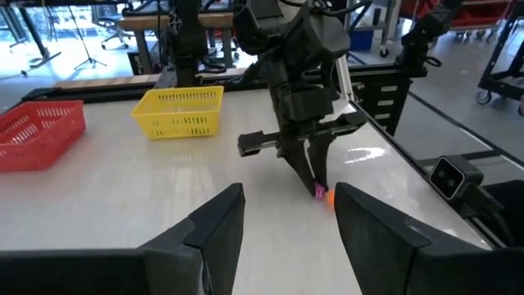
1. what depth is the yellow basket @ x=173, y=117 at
approx. 17.7 in
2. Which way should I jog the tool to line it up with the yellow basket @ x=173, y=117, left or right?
left
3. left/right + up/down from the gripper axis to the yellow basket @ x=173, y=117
6.5 in left, 1.8 in down
